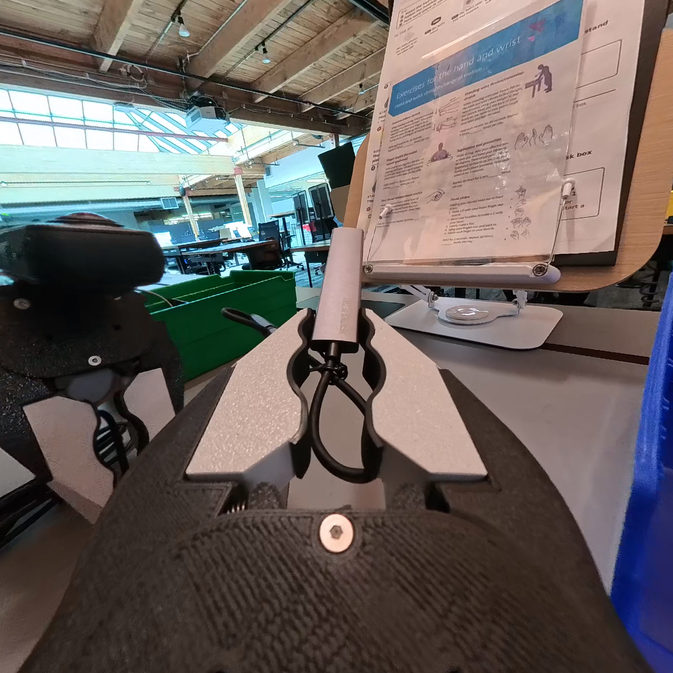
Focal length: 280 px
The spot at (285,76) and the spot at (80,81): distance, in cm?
around 296.7 centimetres
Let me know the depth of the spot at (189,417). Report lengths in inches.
around 3.0 inches
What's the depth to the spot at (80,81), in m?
around 3.737 metres
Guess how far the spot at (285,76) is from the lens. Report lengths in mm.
around 4869 millimetres
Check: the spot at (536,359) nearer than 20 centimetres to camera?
no
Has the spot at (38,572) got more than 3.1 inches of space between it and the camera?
yes
